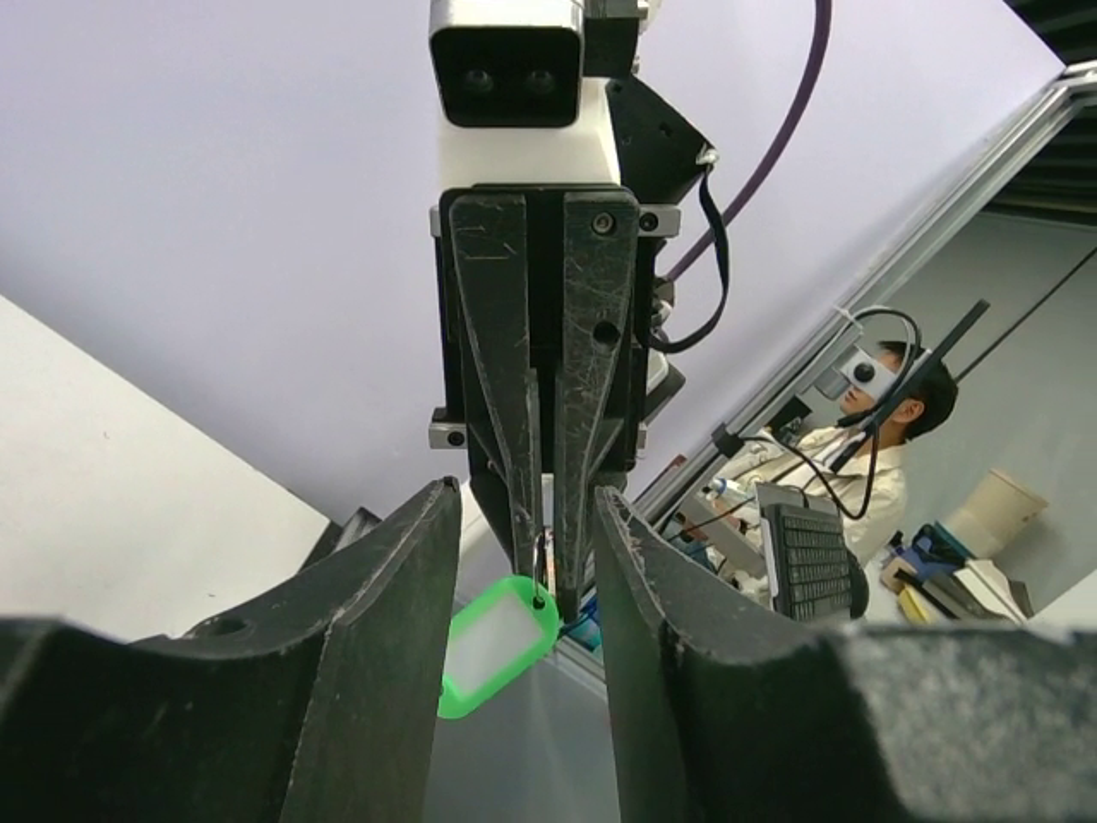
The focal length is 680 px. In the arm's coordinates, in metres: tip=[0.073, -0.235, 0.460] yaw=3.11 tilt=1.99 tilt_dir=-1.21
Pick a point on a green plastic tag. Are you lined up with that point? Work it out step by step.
Green plastic tag: at (499, 643)
Going straight down, the gripper lands: below the picture
Gap right in the picture: about 0.023 m
Gap up in the picture: about 0.006 m
Picture right, in the arm's axes = (cos(yaw), sin(yaw)) = (cos(3.11), sin(3.11)) = (-1.000, 0.032)
Picture up, in the arm's axes = (-sin(yaw), cos(yaw)) = (-0.032, -1.000)
Move = gap right * picture right + gap up * picture up = 0.023 * (-1.000, 0.032) + 0.006 * (-0.032, -1.000) = (-0.023, -0.005) m
Goal = tip + move = (0.073, -0.235) + (-0.023, -0.005) = (0.050, -0.240) m
Distance to move = sqrt((-0.023)^2 + (-0.005)^2) = 0.024 m
Lined up (within 0.02 m)? 0.024 >= 0.02, so no
